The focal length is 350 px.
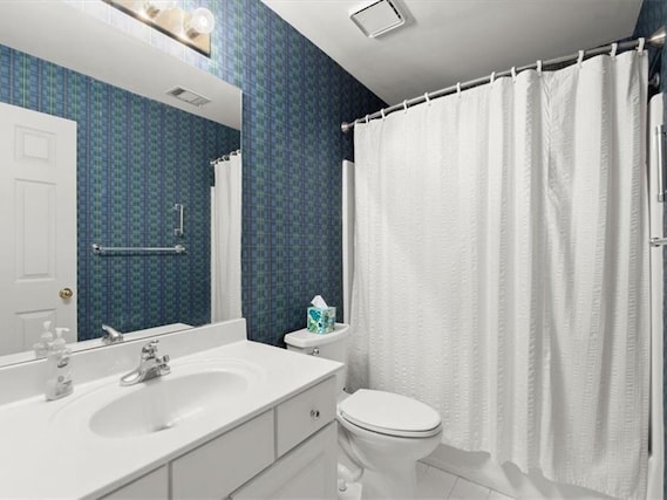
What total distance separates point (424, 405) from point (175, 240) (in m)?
1.26

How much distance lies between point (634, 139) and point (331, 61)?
148 cm

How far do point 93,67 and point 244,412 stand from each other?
1.07 m

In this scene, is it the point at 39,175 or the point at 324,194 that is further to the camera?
the point at 324,194

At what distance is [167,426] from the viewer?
1.00 meters

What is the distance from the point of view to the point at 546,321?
153cm

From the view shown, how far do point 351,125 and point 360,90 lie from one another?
33 centimetres

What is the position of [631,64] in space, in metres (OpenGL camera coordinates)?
(1.14, 0.71, -1.39)

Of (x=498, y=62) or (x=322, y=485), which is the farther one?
(x=498, y=62)

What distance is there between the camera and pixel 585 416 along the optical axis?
57.9 inches

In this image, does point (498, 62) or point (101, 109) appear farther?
point (498, 62)

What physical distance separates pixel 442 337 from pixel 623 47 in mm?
1394

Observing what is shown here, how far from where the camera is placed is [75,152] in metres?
0.97

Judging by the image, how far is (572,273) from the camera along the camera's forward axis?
1.50 metres

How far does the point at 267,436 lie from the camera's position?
875 millimetres

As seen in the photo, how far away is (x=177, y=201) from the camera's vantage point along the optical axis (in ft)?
4.09

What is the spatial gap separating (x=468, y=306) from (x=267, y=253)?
971 mm

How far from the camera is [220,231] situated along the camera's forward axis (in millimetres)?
1377

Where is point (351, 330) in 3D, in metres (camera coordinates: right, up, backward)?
(0.10, -0.49, -2.12)

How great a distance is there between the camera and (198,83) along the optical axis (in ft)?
4.28

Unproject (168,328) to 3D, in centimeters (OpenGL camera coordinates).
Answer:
(-58, -28, -121)

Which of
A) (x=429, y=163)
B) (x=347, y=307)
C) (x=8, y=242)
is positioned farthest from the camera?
(x=347, y=307)

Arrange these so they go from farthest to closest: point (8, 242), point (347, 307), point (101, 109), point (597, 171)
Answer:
point (347, 307), point (597, 171), point (101, 109), point (8, 242)
